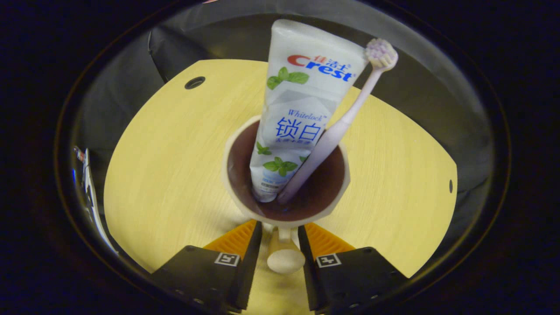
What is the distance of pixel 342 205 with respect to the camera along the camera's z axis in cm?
17.5

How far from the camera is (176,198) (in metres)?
0.159

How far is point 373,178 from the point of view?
7.57 inches

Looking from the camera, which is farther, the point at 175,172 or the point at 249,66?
the point at 249,66

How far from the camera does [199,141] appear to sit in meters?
0.195

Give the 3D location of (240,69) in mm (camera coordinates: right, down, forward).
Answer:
(-102, -260, 271)

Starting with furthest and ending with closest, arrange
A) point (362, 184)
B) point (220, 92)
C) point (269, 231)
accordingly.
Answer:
point (220, 92)
point (362, 184)
point (269, 231)

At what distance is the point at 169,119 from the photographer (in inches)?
8.22

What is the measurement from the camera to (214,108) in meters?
0.221

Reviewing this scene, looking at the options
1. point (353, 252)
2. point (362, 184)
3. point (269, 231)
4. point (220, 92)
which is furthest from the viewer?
point (220, 92)

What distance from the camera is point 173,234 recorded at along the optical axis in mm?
137

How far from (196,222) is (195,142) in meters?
0.138

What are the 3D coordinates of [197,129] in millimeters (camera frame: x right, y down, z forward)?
(-141, -60, 203)

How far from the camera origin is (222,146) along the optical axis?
19.5 cm

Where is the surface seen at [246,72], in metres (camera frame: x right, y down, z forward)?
(-0.084, -0.241, 0.266)

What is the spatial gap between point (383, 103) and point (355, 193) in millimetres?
289

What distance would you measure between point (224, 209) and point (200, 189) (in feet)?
0.155

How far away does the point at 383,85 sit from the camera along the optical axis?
211mm

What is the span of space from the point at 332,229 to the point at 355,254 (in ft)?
0.369

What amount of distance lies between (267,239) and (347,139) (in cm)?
20.8

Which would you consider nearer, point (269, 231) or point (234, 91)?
point (269, 231)

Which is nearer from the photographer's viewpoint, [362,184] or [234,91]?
[362,184]

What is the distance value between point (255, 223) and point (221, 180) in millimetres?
84
